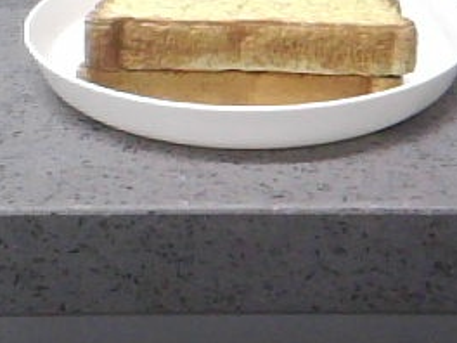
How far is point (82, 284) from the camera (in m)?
0.27
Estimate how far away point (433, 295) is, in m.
0.27
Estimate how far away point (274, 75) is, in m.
0.30
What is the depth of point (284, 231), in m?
0.26
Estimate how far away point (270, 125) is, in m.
0.28
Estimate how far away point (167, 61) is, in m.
0.30
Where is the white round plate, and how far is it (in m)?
(61, 23), 0.378 m
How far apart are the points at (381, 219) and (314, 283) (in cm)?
3.1
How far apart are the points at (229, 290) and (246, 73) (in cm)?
7.5
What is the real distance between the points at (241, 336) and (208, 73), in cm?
9.4
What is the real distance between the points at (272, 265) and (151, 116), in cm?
6.2
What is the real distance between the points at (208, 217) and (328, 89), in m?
0.07
